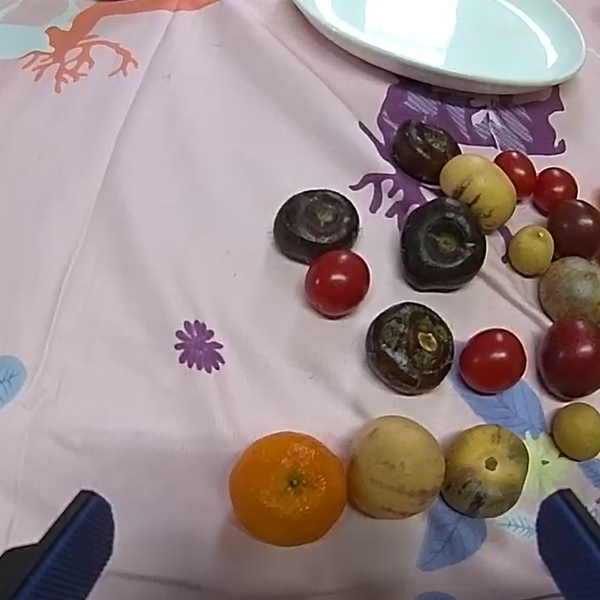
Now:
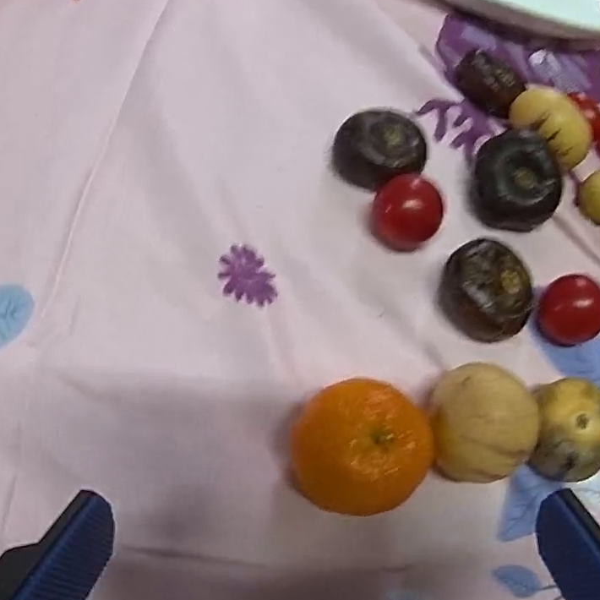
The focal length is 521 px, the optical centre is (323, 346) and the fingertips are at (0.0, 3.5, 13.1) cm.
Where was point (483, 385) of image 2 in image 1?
[388, 436]
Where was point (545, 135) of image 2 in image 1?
[467, 201]
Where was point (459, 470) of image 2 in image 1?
[371, 508]
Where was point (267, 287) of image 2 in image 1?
[215, 356]
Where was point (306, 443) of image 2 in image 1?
[237, 487]
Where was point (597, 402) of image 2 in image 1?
[506, 447]
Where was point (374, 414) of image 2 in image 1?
[291, 462]
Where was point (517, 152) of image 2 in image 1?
[440, 219]
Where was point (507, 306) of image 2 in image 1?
[423, 363]
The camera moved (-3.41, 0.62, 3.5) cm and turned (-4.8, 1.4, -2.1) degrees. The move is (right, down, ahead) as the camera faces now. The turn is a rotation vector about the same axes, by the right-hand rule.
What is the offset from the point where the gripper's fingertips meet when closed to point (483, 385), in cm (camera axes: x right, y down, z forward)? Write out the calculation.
Same point in image 1: (388, 436)
Lens distortion: small
Without the rotation = (388, 436) rotated by (4.8, -1.4, 2.1) degrees = (372, 393)
Shift in x = 372 - 483 = -111 px
Pixels from centre = 372 - 323 = 49 px
Depth = (focal length * move right - pixels from centre * move ahead) / shift = (521 * (-3.41) - 49 * 3.5) / (-111) = (-1776.61 - 171.5) / (-111) = -1948.11 / (-111) = 17.6 cm
Right of the camera ~ 5.6 cm
Down from the camera ~ 1.4 cm
Offset = (right, down, depth) - fingertips = (5.6, 1.4, 17.6) - (0.0, 3.5, 13.1) = (5.6, -2.1, 4.5) cm
Is that point where the fingertips would close? no
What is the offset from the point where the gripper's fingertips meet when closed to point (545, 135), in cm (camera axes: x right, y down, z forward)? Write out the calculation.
Same point in image 1: (467, 201)
Lens distortion: too large to triangulate
Depth by eye ~ 22.0 cm
Right of the camera ~ 10.7 cm
Down from the camera ~ -10.1 cm
Offset = (right, down, depth) - fingertips = (10.7, -10.1, 22.0) - (0.0, 3.5, 13.1) = (10.7, -13.6, 8.9) cm
Is that point where the fingertips would close? no
